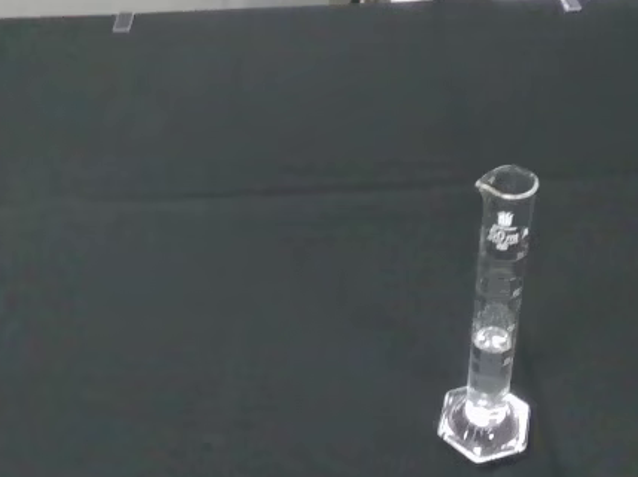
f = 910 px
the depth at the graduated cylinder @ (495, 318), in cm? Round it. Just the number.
51
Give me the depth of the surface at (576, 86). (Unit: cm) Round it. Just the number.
88
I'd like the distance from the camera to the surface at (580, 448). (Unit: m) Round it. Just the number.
0.57
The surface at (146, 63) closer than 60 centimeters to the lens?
nope
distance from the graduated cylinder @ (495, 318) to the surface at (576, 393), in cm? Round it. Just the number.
13
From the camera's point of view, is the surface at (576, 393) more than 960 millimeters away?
nope
